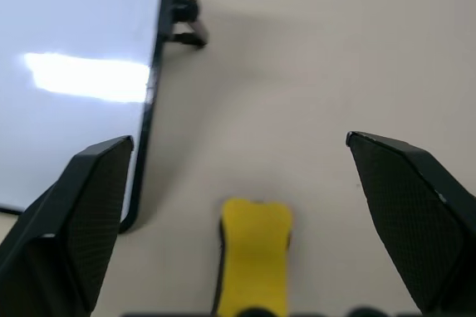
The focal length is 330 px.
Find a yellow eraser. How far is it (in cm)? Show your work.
Location: (254, 251)
Edge pixels: (221, 257), (286, 260)
Apparent size = √((286 - 221)² + (260 - 257)²) = 65 px
True size ≈ 3.3 cm
Distance = focal length × true size / apparent size = 330 × 3.3 / 65 = 16.8 cm
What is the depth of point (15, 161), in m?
0.189
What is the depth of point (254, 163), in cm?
21.4
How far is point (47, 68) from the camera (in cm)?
19.1
